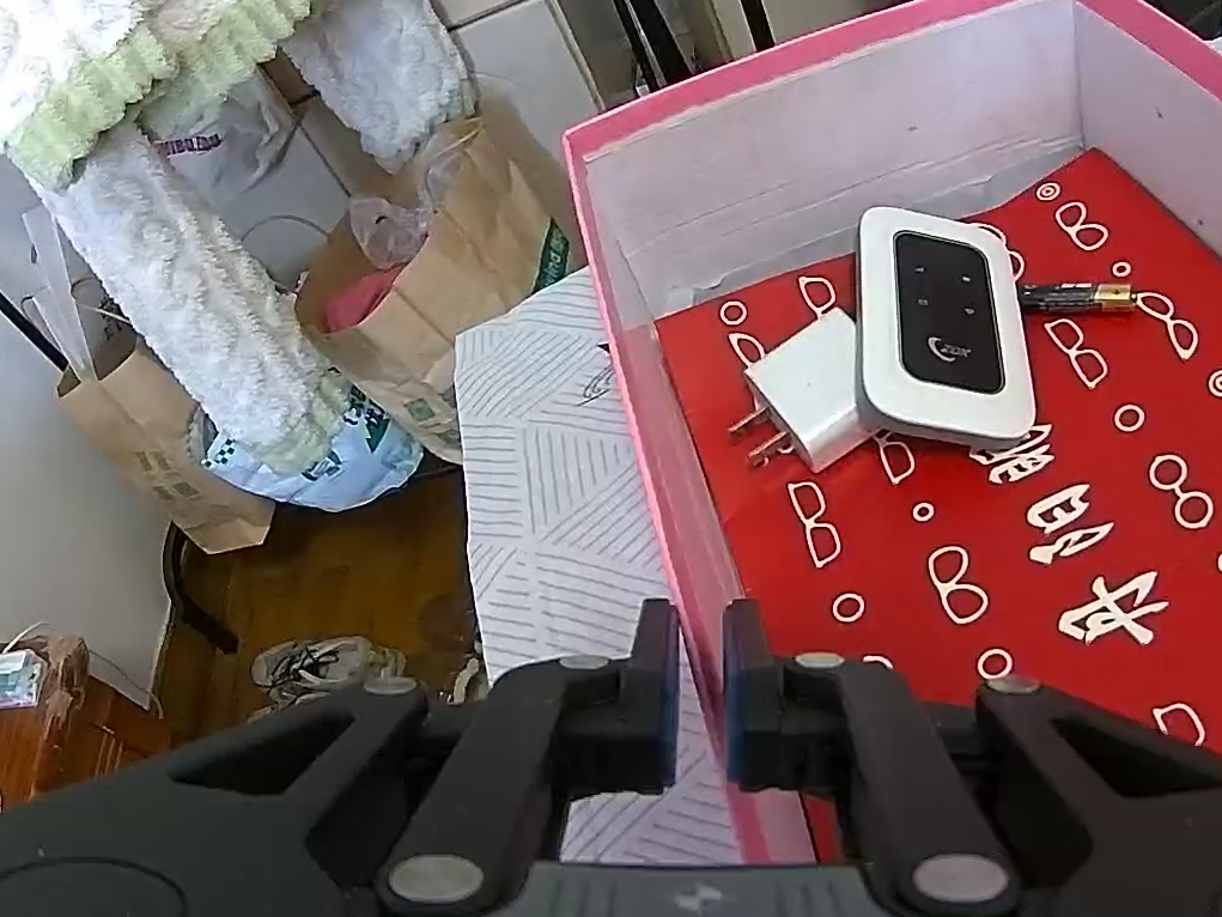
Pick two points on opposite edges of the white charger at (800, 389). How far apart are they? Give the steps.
Real size: about 4.3 cm
Endpoints: (772, 350), (845, 453)
Apparent size = sqrt((845 - 772)^2 + (453 - 350)^2) = 126 px
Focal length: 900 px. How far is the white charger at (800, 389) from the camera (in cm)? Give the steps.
Distance = focal length * real size / apparent size = 900 * 4.3 / 126 = 30.7 cm
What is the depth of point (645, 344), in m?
0.28
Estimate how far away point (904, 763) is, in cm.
7.5
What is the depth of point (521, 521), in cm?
32.2
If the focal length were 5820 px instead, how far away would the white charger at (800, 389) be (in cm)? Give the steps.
Distance = focal length * real size / apparent size = 5820 * 4.3 / 126 = 198.6 cm
